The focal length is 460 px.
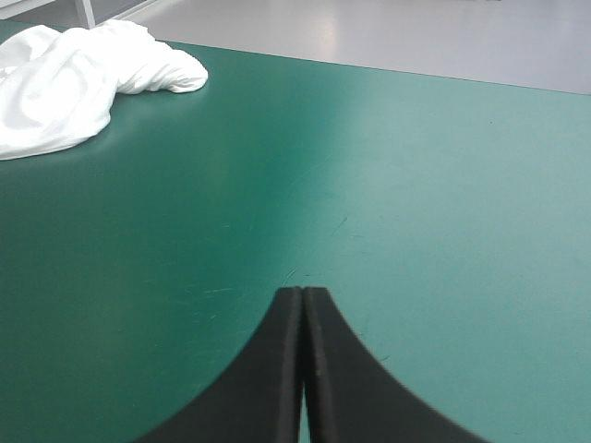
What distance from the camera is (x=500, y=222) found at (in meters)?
0.45

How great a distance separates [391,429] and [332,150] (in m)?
0.50

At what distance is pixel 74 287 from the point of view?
36.9 centimetres

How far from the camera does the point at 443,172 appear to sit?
0.52 metres

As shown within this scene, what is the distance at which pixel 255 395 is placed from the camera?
0.234ft

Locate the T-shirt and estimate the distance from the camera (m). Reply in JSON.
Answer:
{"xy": [78, 83], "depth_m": 0.573}

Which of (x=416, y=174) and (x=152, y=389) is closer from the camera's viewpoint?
(x=152, y=389)

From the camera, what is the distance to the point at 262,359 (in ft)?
0.27

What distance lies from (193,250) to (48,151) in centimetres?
25.2

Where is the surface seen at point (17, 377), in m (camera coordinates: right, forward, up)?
(-0.184, 0.305, -0.118)

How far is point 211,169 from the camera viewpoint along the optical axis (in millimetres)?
511

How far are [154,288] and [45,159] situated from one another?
25.5cm

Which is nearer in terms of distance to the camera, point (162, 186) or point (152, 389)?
point (152, 389)

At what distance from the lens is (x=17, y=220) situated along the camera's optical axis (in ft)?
1.43

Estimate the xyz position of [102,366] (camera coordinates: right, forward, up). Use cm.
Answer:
(-13.1, 31.3, -11.3)

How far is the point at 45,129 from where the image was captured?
53.2 cm

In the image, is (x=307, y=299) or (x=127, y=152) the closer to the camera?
(x=307, y=299)

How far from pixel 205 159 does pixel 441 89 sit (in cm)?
39.2
